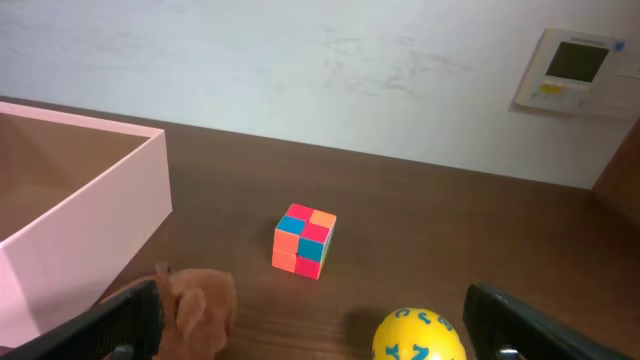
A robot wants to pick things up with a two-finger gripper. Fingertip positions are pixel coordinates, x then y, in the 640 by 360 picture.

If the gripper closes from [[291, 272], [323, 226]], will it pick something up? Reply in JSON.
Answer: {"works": true}

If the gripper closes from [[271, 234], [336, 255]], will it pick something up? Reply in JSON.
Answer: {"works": true}

